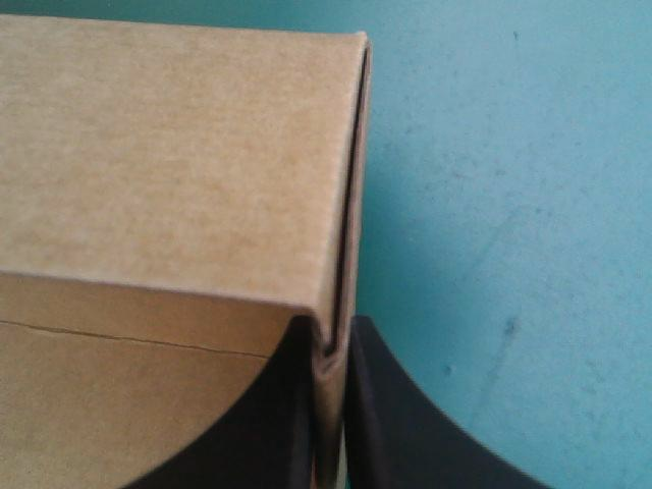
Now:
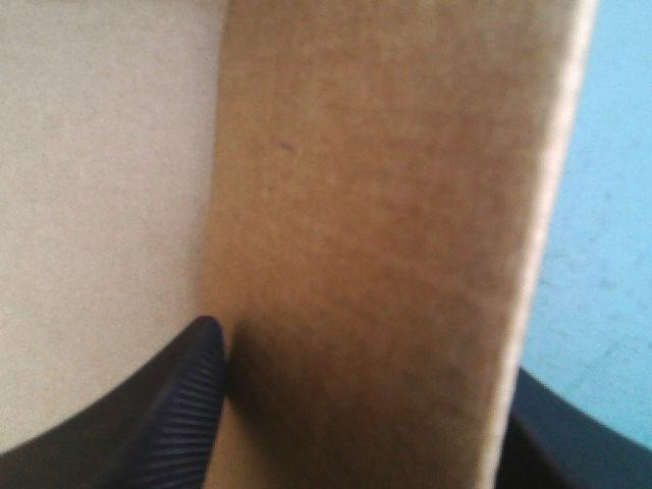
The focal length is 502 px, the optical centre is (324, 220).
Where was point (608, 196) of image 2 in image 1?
[491, 116]
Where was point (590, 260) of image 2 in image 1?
[486, 158]
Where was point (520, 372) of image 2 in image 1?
on the gripper
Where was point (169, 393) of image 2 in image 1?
on the gripper
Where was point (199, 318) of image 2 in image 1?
on the gripper
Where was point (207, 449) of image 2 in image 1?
on the gripper
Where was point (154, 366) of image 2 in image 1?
on the gripper
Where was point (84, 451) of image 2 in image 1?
on the gripper
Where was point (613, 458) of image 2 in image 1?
on the gripper
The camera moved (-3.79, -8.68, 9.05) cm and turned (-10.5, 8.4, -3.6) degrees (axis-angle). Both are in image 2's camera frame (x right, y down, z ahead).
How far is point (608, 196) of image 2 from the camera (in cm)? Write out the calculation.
Match in image 1: (491, 116)
Lens distortion: small
With the camera's turn undone = (491, 116) rotated by (10.5, -8.4, 3.6) degrees = (428, 30)
Parallax in x = 428 - 608 = -180 px
Pixels from centre = 428 - 324 = 104 px
Depth = (focal length * move right - pixels from centre * move ahead) / parallax = (502 * (-3.79) - 104 * 9.05) / (-180) = (-1902.58 - 941.2) / (-180) = -2843.78 / (-180) = 15.8 cm
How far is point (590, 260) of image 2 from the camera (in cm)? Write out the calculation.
Match in image 1: (486, 158)
Lens distortion: small
With the camera's turn undone = (486, 158) rotated by (10.5, -8.4, 3.6) degrees = (419, 74)
Parallax in y = 74 - 260 = -186 px
Pixels from centre = 74 - 220 = -146 px
Depth = (focal length * move down - pixels from centre * move ahead) / parallax = (502 * (-8.68) - (-146) * 9.05) / (-186) = (-4357.36 - (-1321.3)) / (-186) = -3036.06 / (-186) = 16.3 cm
